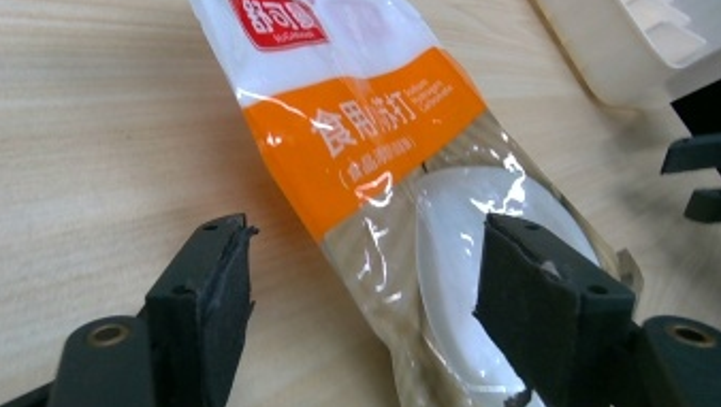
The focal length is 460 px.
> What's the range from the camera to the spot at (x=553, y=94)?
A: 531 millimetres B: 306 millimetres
B
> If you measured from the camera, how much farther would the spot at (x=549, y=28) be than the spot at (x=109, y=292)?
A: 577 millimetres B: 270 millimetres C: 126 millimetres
B
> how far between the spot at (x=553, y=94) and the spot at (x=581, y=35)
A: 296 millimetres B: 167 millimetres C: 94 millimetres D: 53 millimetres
C
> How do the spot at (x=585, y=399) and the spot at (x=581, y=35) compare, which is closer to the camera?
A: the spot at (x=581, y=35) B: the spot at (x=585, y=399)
B
